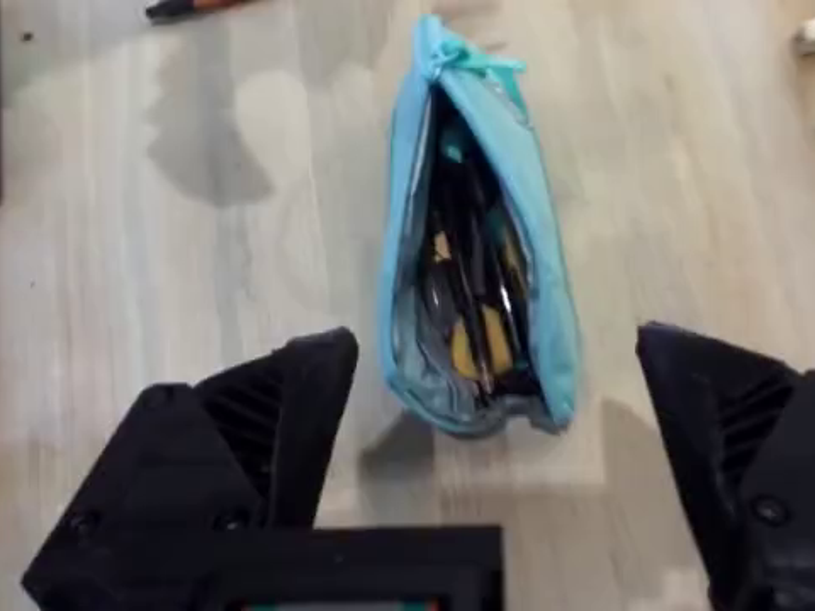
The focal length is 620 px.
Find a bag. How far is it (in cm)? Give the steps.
Location: (479, 345)
Endpoints: (478, 51), (478, 435)
Apparent size = 435 − 51 = 384 px
Real size ≈ 19.6 cm
Depth = focal length × real size ÷ apparent size = 620 × 19.6 ÷ 384 = 31.6 cm
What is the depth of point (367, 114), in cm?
40.3
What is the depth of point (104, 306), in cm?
37.6
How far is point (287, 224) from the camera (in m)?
0.387
